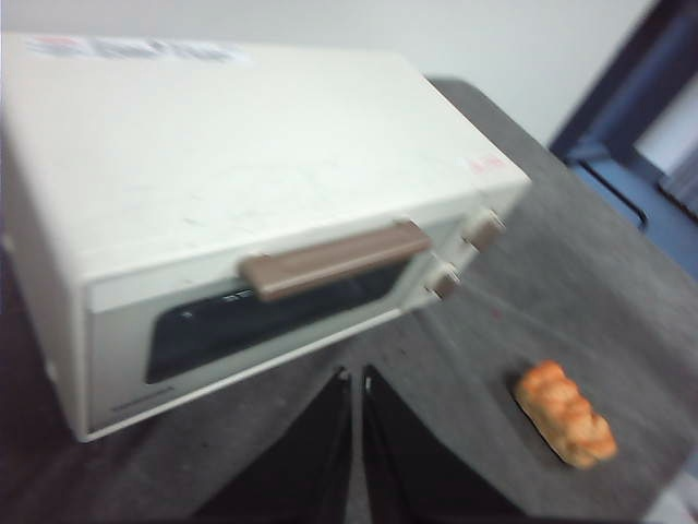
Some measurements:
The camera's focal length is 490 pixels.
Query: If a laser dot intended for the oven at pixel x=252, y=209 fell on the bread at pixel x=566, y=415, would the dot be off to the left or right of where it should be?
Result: right
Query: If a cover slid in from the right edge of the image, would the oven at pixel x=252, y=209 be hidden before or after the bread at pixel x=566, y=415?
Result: after
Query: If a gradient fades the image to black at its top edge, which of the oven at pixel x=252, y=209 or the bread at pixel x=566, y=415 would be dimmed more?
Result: the oven
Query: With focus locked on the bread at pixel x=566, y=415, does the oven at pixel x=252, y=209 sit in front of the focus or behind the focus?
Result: in front of the focus
